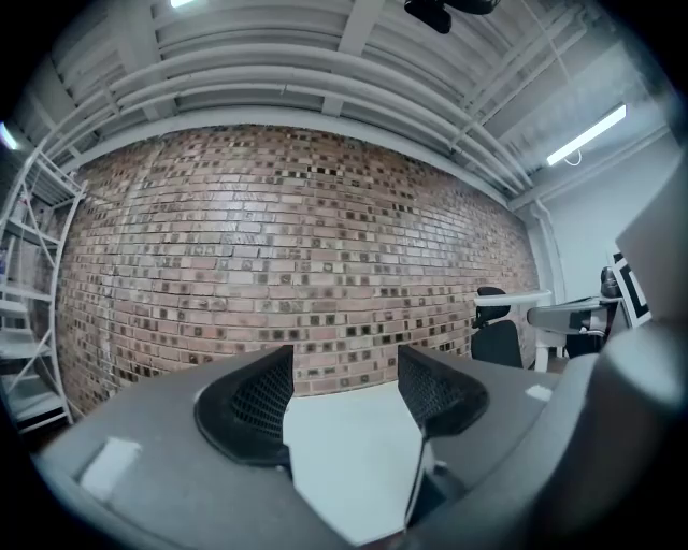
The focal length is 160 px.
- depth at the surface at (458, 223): 1135 mm
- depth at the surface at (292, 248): 716 mm
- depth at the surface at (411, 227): 958 mm
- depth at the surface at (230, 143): 717 mm
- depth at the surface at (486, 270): 1140 mm
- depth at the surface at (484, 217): 1330 mm
